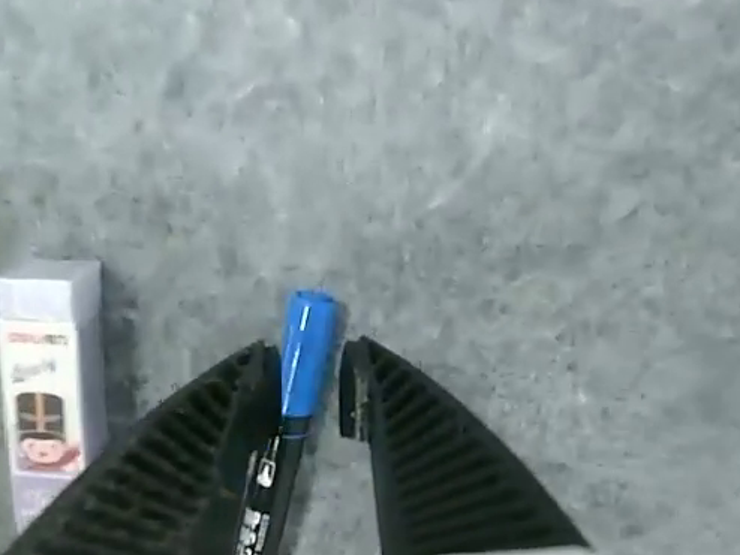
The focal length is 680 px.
1. For this image, determine the depth of the spot at pixel (x=535, y=365). I need it in millimeters. Number only.
146
2. How far is it from the spot at pixel (x=63, y=376) over to the spot at pixel (x=535, y=365)? I need it in millimeters. Number only.
97
3. What's the as-the-crow-flies distance from the spot at pixel (x=631, y=26) to the spot at pixel (x=18, y=470)? I need it in millimeters. Number only.
148
4. Let me know the depth of the spot at pixel (x=631, y=26). I need it in millimeters. Number only.
128
5. The spot at pixel (x=343, y=465) to the spot at pixel (x=441, y=401), how far? I need it in millimeters. Number only.
46
6. How far away does the spot at pixel (x=63, y=376) sit from the point where this was shot? I need it in millimeters. Number only.
132
